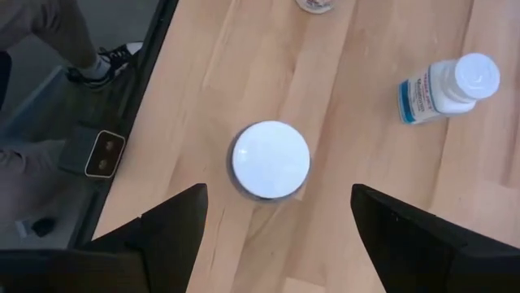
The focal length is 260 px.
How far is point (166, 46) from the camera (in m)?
0.290
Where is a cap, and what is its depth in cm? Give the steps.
Pixel: (477, 72)
Endpoints: (455, 76), (500, 76)
Size in pixels = 500 - 455 = 45 px
Real size ≈ 3.6 cm
Depth = focal length × real size / size in pixels = 260 × 3.6 / 45 = 20.8 cm
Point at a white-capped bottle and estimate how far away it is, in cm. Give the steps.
Pixel: (441, 94)
Endpoints: (441, 61), (455, 113)
Size in pixels = √((455 - 441)² + (113 - 61)²) = 54 px
Real size ≈ 4.9 cm
Depth = focal length × real size / size in pixels = 260 × 4.9 / 54 = 23.6 cm
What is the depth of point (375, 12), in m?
0.307
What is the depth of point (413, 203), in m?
0.283
